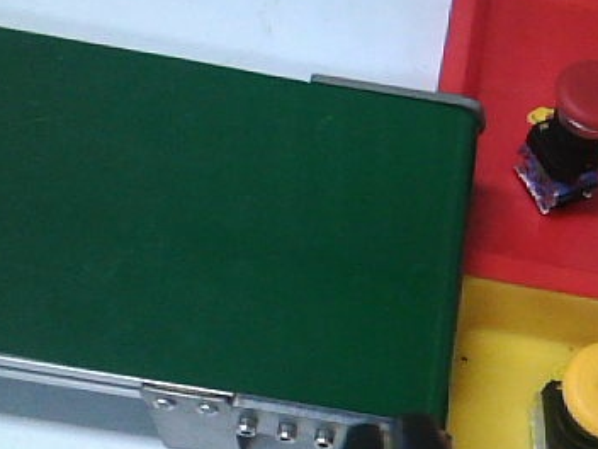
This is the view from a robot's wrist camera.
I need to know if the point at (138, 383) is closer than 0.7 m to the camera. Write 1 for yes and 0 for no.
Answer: 1
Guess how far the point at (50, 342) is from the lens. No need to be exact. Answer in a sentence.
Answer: Its depth is about 0.31 m.
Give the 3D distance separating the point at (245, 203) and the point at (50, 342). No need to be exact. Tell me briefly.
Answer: Straight line: 0.09 m.
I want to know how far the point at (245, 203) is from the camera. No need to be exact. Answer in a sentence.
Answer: It's 0.35 m away.
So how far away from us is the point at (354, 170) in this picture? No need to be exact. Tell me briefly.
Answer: Estimated at 0.35 m.
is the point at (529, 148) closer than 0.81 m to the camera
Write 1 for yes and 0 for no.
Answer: 1
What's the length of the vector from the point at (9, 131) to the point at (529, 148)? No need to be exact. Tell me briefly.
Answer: Roughly 0.24 m.
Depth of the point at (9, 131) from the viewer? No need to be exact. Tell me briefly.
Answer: About 0.36 m.
